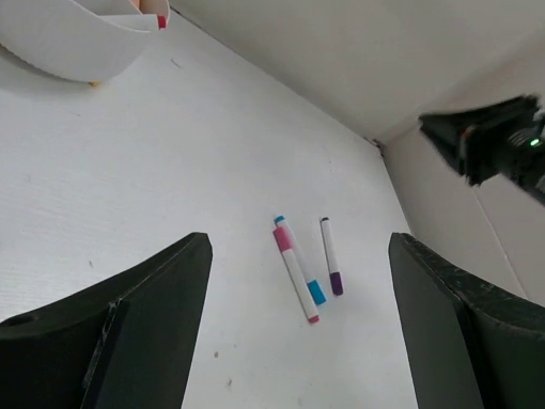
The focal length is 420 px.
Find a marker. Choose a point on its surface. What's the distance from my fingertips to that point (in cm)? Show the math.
Where the fingertips would meet: pixel (298, 240), depth ≈ 14.9 cm
Marker: pixel (282, 236), depth ≈ 51.8 cm
Forward = object depth - fingertip depth = 51.8 - 14.9 = 36.9 cm
Right of the fingertips ≈ -3.4 cm
Down from the fingertips ≈ 3.5 cm
Distance = √(forward² + right² + down²) = √(36.9² + (-3.4)² + 3.5²) = 37.2 cm
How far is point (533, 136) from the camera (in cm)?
41.5
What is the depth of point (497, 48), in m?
0.87
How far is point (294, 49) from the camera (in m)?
0.76
